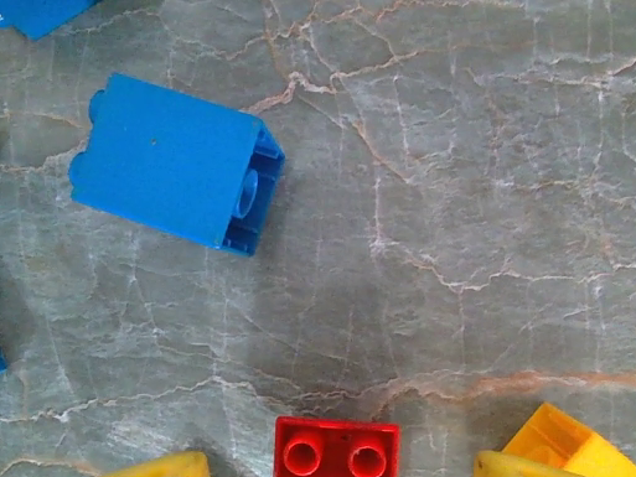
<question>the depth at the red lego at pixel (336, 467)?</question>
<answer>Its depth is about 12.0 centimetres.</answer>
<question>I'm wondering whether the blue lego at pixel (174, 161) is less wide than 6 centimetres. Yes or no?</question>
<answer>Yes.</answer>
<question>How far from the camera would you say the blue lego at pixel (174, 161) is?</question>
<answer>It's 11.2 centimetres away.</answer>
